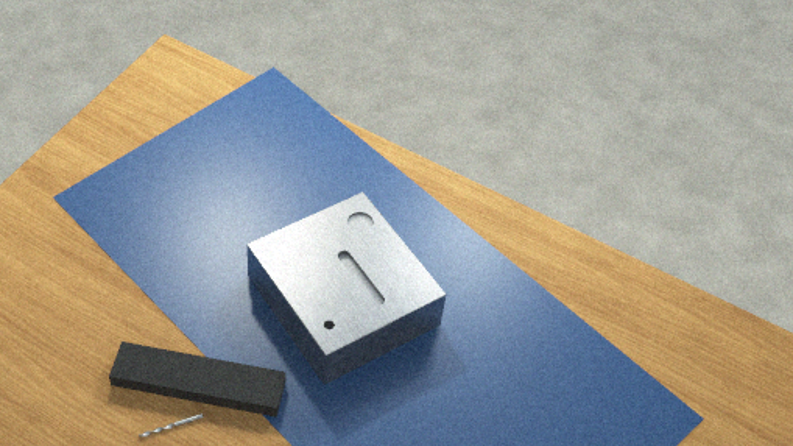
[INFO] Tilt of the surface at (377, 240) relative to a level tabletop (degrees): 0
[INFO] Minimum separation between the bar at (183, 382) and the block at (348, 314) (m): 0.025
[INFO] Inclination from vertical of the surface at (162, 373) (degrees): 90
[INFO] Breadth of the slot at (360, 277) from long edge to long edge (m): 0.011
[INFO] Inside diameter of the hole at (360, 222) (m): 0.022
